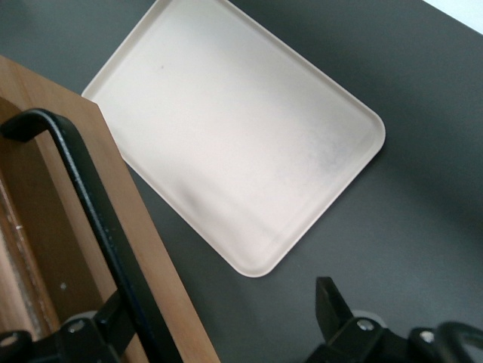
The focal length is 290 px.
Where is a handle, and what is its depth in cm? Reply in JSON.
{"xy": [99, 228], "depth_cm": 12.1}
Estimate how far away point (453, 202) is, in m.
0.356
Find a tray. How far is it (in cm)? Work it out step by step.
Location: (235, 136)
Opposite edges: (130, 33), (325, 209)
Size in pixels = √((325 − 130)² + (209 − 33)²) = 263 px
True size ≈ 38.7 cm
Distance = focal length × true size ÷ size in pixels = 290 × 38.7 ÷ 263 = 42.7 cm
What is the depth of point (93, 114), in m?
0.220
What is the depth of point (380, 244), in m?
0.368
